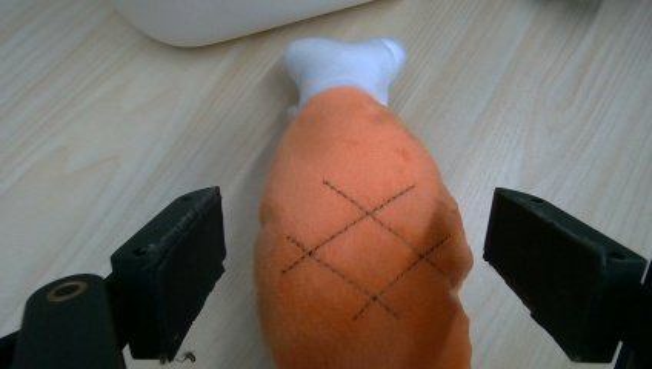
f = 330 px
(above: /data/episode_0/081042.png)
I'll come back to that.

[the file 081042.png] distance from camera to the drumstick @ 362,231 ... 4.0 inches
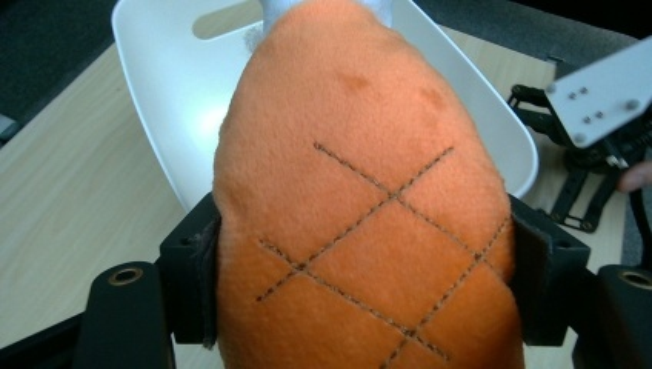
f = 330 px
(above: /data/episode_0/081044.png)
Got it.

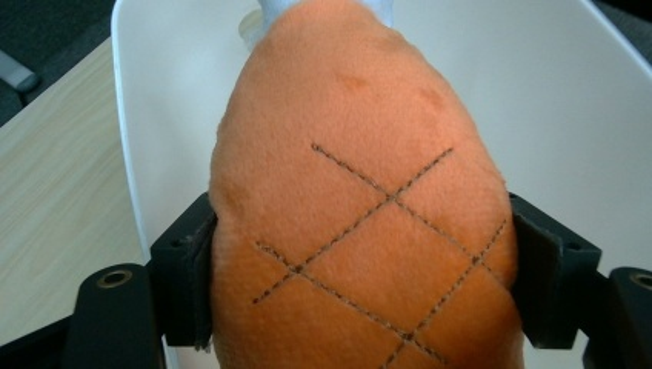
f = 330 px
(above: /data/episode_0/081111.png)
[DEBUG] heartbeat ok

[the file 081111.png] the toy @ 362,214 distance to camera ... 2.5 inches
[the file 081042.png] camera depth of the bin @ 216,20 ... 5.7 inches
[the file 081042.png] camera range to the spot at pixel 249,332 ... 5.5 inches
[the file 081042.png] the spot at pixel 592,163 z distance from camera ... 6.7 inches
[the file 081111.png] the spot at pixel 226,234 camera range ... 2.7 inches
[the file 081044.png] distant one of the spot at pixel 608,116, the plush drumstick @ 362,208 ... The spot at pixel 608,116
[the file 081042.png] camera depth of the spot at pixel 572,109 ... 7.0 inches
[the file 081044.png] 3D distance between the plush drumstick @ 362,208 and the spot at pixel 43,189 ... 15.0 inches
